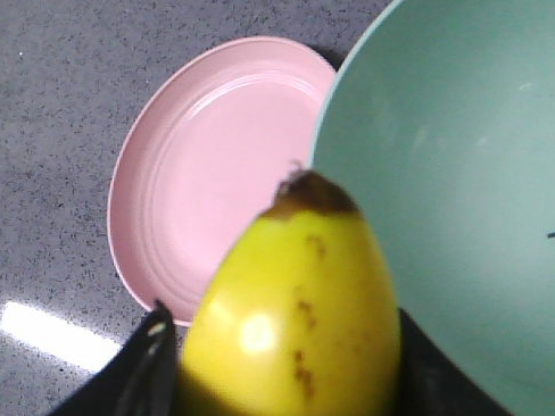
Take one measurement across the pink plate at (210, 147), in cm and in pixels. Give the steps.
True size ≈ 19.5 cm
Edges: (122, 278), (292, 41)
Size in pixels = √((292 - 122)² + (278 - 41)²) = 292 px
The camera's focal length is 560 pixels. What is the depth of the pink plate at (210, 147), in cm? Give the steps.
Distance from the camera = focal length × true size / size in pixels = 560 × 19.5 / 292 = 37.4 cm
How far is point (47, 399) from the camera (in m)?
0.414
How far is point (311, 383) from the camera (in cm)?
8.4
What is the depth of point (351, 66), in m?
0.250
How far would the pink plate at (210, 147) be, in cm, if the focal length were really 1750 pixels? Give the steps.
Distance from the camera = focal length × true size / size in pixels = 1750 × 19.5 / 292 = 116.9 cm
